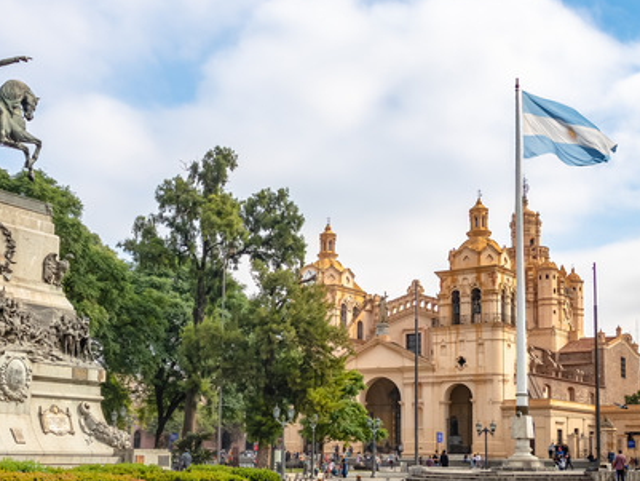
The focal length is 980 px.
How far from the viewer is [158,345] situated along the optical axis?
47.4 m

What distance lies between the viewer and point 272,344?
42019mm

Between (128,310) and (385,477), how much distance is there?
16131mm

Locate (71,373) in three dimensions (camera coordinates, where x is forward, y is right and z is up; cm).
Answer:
(2035, -529, -282)

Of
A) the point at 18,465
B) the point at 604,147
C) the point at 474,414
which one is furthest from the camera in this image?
the point at 474,414

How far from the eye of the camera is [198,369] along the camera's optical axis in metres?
45.5

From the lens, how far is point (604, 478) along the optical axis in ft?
134

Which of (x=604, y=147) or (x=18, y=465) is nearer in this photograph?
(x=18, y=465)

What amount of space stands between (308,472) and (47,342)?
3088 cm

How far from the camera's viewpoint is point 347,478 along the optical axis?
45.9 meters

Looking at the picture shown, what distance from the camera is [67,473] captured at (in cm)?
1460

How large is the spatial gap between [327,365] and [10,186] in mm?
15596

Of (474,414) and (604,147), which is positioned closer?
(604,147)

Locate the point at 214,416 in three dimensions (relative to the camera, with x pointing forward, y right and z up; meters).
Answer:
(69.57, -7.56, -12.60)

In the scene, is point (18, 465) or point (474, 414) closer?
point (18, 465)

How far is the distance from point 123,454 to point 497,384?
61.5 metres

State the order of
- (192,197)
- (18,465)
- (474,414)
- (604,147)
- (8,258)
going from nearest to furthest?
1. (18,465)
2. (8,258)
3. (604,147)
4. (192,197)
5. (474,414)

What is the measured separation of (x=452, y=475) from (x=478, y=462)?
77.9 ft

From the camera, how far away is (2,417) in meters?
18.4

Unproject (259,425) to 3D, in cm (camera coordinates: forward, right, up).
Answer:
(4320, -270, -822)

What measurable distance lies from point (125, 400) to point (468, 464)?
109 feet

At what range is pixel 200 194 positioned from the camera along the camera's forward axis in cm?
4874

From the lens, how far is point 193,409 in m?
49.3
